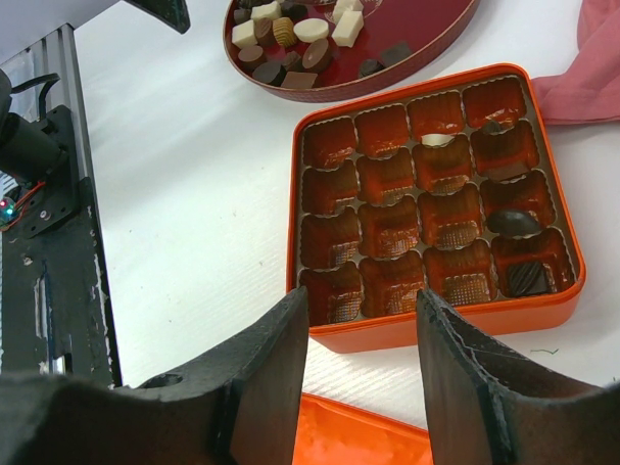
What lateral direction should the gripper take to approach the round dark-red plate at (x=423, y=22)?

right

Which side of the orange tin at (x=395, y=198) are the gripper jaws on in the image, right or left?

left

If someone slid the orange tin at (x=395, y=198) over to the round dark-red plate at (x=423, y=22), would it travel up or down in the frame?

up

